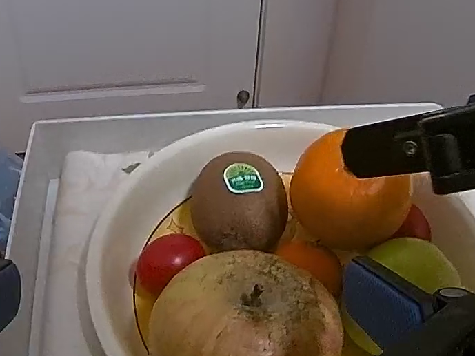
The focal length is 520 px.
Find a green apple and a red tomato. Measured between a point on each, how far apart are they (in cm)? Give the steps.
Green apple: at (413, 258), depth ~ 19.6 cm
Red tomato: at (167, 255), depth ~ 22.5 cm
Gap in the image plane ~ 10.2 cm
Depth gap = 22.5 - 19.6 = 2.9 cm
Total distance = sqrt(gap in the image plane**2 + depth gap**2) = sqrt(10.2**2 + 2.9**2) = 10.6 cm
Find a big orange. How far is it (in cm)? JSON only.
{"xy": [347, 211], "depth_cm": 20.6}
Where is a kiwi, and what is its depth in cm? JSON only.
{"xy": [240, 202], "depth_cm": 23.9}
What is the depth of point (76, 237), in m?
0.259
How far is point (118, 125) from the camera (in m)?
0.297
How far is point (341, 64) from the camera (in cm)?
120.1
